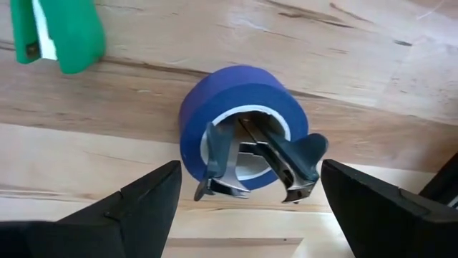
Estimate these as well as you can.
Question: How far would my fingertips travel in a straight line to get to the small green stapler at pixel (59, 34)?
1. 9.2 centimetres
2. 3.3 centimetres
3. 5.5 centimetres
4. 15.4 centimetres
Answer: 1. 9.2 centimetres

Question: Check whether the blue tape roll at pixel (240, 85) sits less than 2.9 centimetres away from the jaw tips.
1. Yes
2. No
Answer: 2. No

